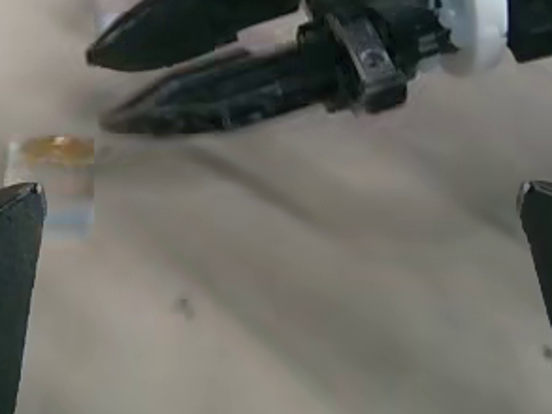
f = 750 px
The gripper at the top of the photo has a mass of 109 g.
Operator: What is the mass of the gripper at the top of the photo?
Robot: The gripper at the top has a mass of 109 g.
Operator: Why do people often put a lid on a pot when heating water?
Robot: A lid keeps heat and steam in, so the water boils sooner.
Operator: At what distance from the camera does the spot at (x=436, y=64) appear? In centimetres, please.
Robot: 23.1 cm
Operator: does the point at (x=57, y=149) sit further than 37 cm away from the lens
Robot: nope
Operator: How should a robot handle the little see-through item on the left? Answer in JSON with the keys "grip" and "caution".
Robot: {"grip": "close the fingers gently on opposite sides", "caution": "use light force and move slowly, as it may be fragile and the other gripper is close by"}
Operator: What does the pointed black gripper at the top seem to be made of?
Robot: Black plastic, perhaps with some metal parts
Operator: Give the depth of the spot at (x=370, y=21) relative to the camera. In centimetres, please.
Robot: 21.8 cm
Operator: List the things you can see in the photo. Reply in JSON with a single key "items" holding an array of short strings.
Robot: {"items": ["black two-fingered robot gripper at the top", "white ring on the arm at the top", "small clear object with an amber top", "pale grey surface", "two dark gripper fingertips at the sides"]}
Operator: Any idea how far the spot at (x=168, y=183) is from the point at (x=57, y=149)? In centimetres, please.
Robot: 4.2 cm
